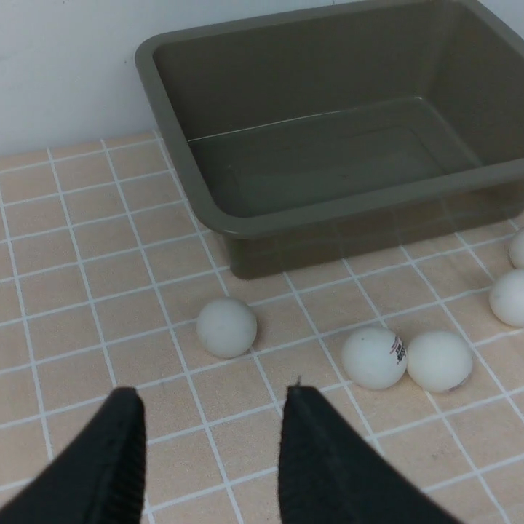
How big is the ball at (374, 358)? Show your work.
Physical size ≈ 3.9 cm
Opposite edges: (341, 358), (407, 358)
Size in the image = 407 - 341 = 66 px
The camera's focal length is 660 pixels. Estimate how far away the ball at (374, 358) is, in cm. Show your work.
Depth = focal length · physical size / size in the image = 660 · 3.9 / 66 = 39.0 cm
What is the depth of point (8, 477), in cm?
38.9
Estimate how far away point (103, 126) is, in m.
0.591
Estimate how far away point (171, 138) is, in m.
0.453
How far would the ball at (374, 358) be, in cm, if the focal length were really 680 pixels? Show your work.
Depth = focal length · physical size / size in the image = 680 · 3.9 / 66 = 40.2 cm
